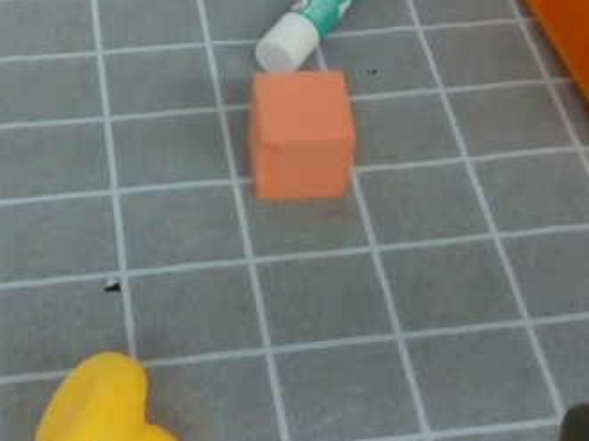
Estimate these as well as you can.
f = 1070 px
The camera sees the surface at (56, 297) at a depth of 0.411 meters.
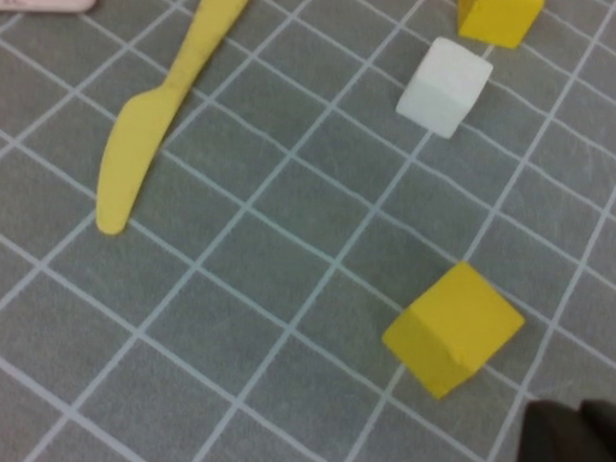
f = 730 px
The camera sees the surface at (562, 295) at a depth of 0.345 meters.
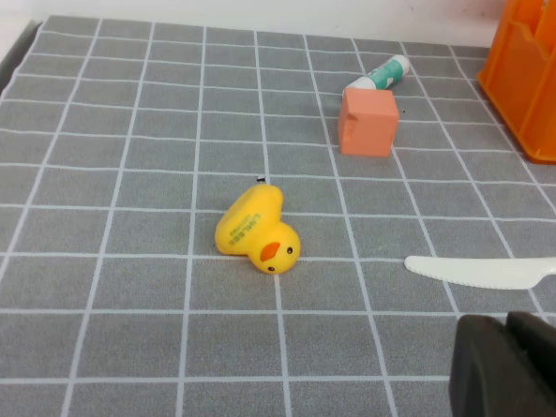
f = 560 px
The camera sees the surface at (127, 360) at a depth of 0.279 meters.
